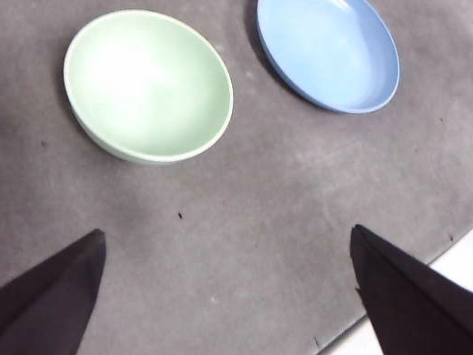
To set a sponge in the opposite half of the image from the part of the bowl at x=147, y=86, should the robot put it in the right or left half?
Right

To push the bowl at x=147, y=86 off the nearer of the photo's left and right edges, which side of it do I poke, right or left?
Right

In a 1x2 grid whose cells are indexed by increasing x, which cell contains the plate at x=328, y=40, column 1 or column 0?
Column 1

